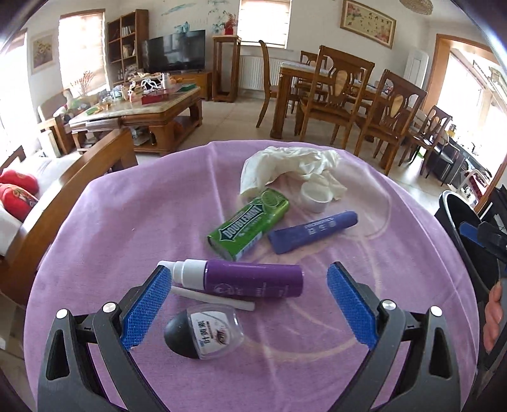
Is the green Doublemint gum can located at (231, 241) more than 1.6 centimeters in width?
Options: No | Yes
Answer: Yes
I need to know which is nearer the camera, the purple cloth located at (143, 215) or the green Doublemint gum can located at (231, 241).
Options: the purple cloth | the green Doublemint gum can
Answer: the green Doublemint gum can
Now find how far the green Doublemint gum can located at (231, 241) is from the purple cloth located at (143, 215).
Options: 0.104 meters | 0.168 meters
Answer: 0.104 meters
